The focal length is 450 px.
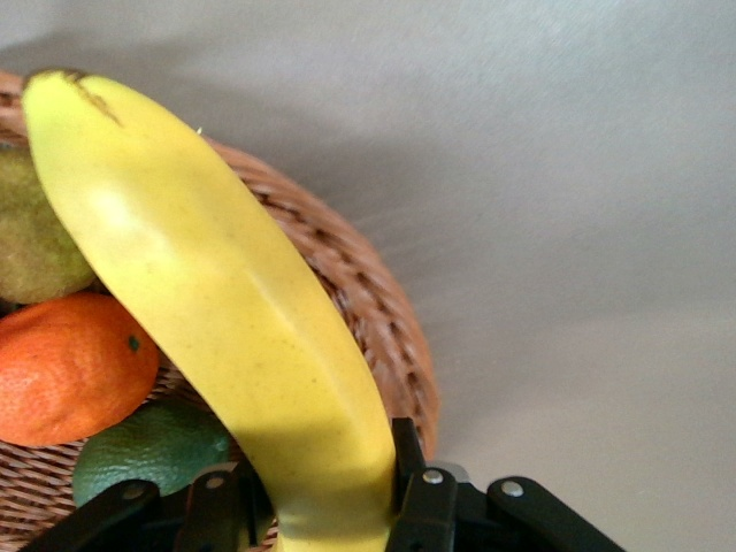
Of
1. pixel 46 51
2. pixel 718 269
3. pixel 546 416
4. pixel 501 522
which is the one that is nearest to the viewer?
pixel 501 522

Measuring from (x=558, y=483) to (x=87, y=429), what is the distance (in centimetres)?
26.8

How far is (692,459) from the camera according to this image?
27.2 cm

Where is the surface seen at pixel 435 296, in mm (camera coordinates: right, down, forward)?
(35, 10, 241)

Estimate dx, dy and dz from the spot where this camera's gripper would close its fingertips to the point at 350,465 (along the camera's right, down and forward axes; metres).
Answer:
(0.006, -0.015, -0.058)

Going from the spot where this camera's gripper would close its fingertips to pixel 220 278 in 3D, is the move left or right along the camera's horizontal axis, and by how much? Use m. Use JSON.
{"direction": "left", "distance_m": 0.018}

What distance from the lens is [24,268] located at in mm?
183

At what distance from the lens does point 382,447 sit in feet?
0.364

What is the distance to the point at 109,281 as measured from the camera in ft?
0.281

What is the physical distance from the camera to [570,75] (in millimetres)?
201

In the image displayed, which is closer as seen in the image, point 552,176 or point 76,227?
point 76,227

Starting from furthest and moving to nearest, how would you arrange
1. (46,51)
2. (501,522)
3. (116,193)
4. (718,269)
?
(718,269) > (46,51) > (501,522) > (116,193)

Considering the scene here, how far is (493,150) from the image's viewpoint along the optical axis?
0.214 metres

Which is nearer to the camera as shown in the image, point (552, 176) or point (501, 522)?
point (501, 522)

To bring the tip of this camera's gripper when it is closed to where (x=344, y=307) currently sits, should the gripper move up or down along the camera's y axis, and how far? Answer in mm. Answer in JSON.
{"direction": "up", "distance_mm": 48}

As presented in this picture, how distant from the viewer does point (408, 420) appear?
0.511 feet

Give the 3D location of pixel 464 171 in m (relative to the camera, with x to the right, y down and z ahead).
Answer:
(0.046, -0.052, 0.218)

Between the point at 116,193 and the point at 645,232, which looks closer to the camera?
the point at 116,193

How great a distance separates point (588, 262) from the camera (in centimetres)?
23.1

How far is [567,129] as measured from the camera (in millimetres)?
209

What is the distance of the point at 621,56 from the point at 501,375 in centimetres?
17.0

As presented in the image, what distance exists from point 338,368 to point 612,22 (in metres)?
0.197

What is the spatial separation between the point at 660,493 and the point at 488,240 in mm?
208

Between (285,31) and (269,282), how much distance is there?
6.22 inches

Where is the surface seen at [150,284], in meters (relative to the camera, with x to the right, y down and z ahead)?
(-0.042, 0.001, 0.084)

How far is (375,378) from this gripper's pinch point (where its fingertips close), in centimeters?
3.8

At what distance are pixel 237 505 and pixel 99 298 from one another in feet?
0.469
